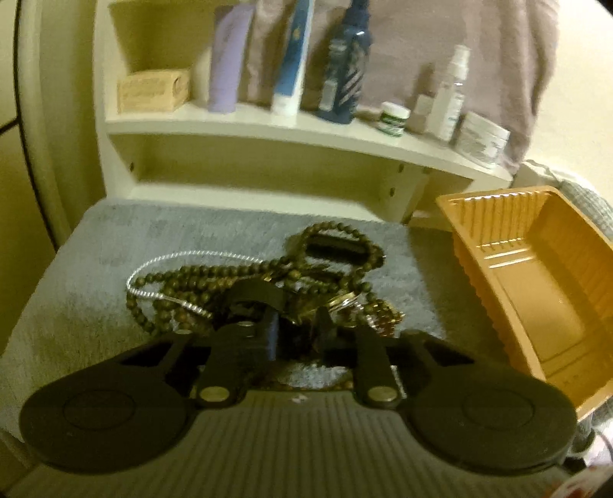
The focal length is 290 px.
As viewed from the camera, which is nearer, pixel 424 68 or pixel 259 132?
pixel 259 132

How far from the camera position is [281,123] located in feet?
0.81

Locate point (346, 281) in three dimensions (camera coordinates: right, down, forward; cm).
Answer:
(3.5, 2.9, 20.9)

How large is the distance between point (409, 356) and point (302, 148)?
308mm

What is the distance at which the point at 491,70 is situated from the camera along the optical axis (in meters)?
0.26

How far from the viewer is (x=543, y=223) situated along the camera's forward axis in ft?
0.94

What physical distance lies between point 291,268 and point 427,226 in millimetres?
217

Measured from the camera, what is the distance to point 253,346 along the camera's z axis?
86mm

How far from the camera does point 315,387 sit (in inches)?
6.27

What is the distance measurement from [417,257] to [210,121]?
0.786 ft

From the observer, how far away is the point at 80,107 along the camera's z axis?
266mm

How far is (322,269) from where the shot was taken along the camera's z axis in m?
0.21

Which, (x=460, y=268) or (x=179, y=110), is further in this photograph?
(x=460, y=268)

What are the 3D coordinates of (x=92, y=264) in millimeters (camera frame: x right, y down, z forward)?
(-176, 18, 196)

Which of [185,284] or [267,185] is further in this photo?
[267,185]

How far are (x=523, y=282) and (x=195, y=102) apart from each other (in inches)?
16.96

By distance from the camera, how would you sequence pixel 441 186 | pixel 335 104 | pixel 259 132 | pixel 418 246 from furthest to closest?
1. pixel 441 186
2. pixel 418 246
3. pixel 335 104
4. pixel 259 132

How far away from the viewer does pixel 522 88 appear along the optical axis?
10.50 inches

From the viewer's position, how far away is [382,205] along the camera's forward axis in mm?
360

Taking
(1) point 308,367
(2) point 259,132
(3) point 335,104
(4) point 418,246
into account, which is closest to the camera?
(1) point 308,367

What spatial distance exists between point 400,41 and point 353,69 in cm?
8.6

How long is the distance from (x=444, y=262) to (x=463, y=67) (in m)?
0.22

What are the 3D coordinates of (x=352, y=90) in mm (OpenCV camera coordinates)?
(53, -152, 254)
